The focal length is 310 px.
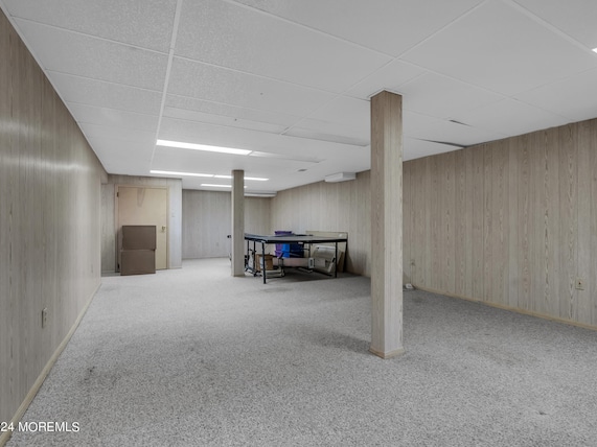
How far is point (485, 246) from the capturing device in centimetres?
432

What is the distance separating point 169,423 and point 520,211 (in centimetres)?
433

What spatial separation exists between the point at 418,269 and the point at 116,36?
5.08 m

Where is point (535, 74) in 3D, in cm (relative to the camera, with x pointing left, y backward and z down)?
(-180, -231, -113)

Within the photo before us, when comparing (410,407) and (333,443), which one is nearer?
(333,443)

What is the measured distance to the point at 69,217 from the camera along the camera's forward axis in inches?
126

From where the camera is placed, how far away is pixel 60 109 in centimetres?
289

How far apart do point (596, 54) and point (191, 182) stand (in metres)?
8.05

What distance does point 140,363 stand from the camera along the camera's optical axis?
2.54 metres

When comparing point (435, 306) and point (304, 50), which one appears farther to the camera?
point (435, 306)

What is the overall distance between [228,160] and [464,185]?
3.90 metres

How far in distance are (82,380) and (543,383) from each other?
327 centimetres

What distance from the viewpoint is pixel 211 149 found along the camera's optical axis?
4.86 metres

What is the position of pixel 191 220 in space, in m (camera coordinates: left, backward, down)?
(3.38, -10.16, -0.09)

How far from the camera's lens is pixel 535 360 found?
8.25 feet

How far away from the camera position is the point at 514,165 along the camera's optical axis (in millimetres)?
3965

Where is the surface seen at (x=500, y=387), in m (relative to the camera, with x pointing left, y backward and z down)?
(-1.39, -2.10, 1.13)

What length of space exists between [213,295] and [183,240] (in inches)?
218

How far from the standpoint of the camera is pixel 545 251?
368 cm

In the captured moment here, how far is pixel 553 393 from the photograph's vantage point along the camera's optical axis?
2.03m

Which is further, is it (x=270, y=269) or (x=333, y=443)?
(x=270, y=269)

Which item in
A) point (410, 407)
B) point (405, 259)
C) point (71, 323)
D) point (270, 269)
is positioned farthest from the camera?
point (270, 269)

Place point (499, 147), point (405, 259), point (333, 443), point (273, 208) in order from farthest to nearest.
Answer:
1. point (273, 208)
2. point (405, 259)
3. point (499, 147)
4. point (333, 443)
